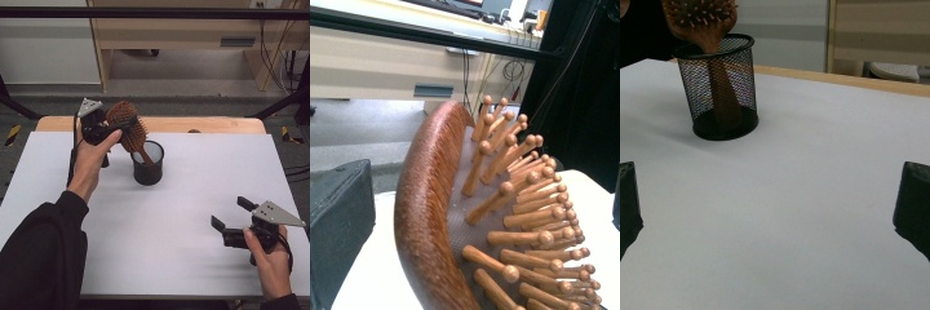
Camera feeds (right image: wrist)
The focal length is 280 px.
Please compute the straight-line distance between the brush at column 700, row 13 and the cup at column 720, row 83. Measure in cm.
8.7 cm

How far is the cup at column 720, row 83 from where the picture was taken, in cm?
28.2 cm

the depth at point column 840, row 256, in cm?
19.1 cm

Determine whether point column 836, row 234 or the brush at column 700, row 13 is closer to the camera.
point column 836, row 234

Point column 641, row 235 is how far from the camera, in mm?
208 mm

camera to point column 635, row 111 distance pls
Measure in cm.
40.1 cm

